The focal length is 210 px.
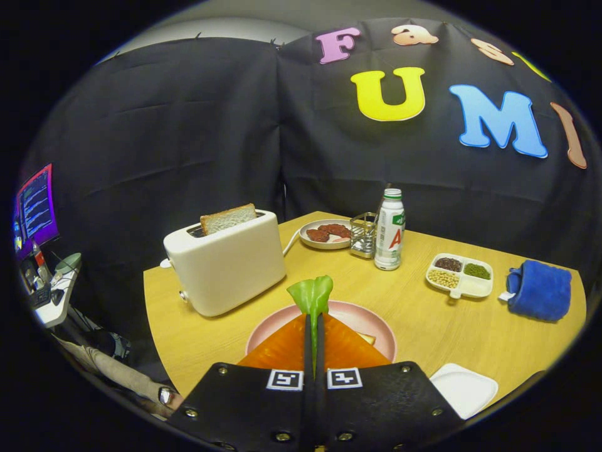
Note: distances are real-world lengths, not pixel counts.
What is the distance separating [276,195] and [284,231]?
16.99 inches

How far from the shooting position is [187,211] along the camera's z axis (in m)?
0.836

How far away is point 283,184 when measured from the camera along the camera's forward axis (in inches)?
44.29

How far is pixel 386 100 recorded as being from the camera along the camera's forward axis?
0.608 metres

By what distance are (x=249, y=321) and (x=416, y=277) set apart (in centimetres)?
36.7

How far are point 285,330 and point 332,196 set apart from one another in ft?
2.806

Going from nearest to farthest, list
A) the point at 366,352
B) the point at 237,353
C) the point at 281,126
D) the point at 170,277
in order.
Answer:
1. the point at 366,352
2. the point at 237,353
3. the point at 170,277
4. the point at 281,126

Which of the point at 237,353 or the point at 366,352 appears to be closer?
the point at 366,352

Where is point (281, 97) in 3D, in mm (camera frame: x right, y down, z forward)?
(-125, -834, 944)

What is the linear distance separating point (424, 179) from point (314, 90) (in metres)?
0.718

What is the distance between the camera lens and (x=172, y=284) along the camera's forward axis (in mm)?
450

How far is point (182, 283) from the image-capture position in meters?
0.301

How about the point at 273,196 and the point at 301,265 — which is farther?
the point at 273,196

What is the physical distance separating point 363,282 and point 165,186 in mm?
873

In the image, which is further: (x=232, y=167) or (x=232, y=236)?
(x=232, y=167)

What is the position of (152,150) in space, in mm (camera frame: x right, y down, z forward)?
(-654, -380, 661)

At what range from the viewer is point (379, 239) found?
1.444ft

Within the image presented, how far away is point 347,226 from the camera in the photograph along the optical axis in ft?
2.307

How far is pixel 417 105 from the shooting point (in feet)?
1.756

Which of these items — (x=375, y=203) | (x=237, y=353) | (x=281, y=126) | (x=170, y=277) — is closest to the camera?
(x=237, y=353)

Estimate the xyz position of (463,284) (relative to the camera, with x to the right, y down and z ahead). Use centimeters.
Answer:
(32.7, 13.4, 30.4)

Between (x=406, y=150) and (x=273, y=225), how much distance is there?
1.931 ft

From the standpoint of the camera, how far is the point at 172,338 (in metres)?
0.270
